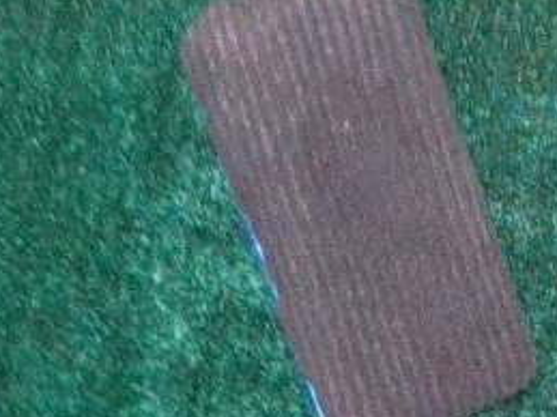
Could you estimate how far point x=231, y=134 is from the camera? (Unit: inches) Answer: 11.8 inches
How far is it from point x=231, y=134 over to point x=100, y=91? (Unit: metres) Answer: 0.041 metres
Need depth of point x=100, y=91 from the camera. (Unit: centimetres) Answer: 31.9 centimetres
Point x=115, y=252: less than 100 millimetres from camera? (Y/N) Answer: N
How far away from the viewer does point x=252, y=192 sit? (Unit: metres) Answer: 0.300 metres
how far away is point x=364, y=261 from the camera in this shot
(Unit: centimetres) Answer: 30.3 centimetres
